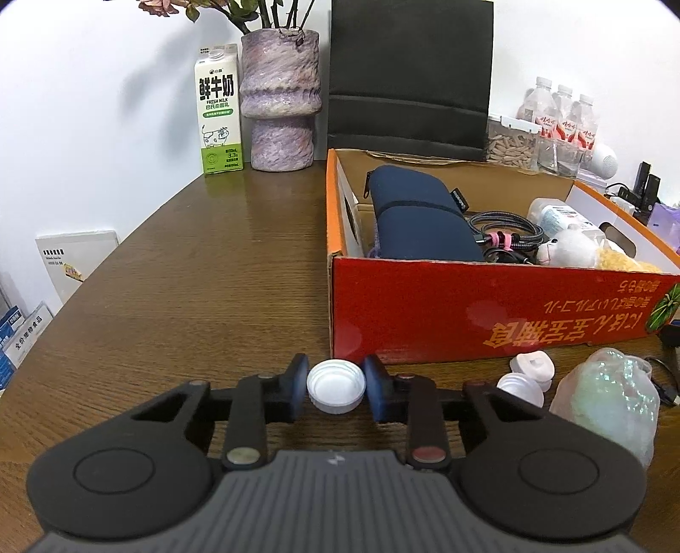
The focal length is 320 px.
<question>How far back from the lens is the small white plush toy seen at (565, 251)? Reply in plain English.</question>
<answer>The distance from the camera to the small white plush toy seen at (565, 251) is 21.8 centimetres.</answer>
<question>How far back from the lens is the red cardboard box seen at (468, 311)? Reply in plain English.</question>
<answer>The distance from the camera to the red cardboard box seen at (468, 311) is 14.7 centimetres.</answer>
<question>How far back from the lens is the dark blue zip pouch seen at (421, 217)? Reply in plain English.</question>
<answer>The distance from the camera to the dark blue zip pouch seen at (421, 217) is 19.4 centimetres.</answer>
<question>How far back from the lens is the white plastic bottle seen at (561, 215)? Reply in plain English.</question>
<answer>The distance from the camera to the white plastic bottle seen at (561, 215) is 27.3 centimetres.</answer>
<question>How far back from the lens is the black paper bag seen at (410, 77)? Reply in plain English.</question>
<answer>The distance from the camera to the black paper bag seen at (410, 77) is 39.7 centimetres.</answer>
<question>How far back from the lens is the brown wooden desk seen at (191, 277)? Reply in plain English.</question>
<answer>The distance from the camera to the brown wooden desk seen at (191, 277) is 24.7 centimetres.</answer>
